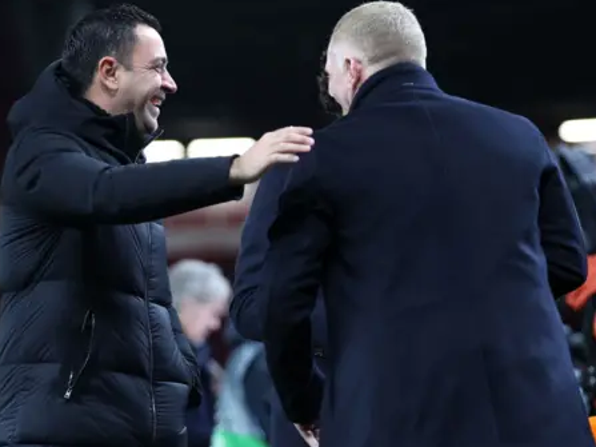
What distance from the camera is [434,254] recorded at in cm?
762

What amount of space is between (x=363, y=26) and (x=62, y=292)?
1.10 m

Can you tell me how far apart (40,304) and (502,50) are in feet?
81.2

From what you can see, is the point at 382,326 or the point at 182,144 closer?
the point at 382,326

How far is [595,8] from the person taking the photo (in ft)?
99.4

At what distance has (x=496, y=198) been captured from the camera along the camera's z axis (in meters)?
7.78

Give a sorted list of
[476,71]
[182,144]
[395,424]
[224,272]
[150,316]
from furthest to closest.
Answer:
[224,272] > [182,144] > [476,71] > [150,316] > [395,424]

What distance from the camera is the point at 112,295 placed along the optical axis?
8.79 m

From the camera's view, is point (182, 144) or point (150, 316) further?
point (182, 144)

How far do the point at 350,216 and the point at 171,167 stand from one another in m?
0.79

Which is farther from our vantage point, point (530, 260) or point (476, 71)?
point (476, 71)

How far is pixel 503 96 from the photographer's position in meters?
34.0

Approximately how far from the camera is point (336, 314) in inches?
306

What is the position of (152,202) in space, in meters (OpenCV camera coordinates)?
(-0.34, -0.05, 8.33)

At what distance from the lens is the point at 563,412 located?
24.9ft

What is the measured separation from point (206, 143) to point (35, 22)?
560cm

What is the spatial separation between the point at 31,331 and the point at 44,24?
2680 centimetres

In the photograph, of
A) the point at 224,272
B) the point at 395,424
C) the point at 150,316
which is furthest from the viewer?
the point at 224,272

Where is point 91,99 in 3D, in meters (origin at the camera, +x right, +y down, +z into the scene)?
(-0.53, -0.32, 9.16)

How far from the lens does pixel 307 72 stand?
120ft

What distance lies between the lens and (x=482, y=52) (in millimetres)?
33551

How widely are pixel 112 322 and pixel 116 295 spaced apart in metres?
0.09

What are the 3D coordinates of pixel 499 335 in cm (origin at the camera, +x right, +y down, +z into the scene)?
(43, 24, 757)
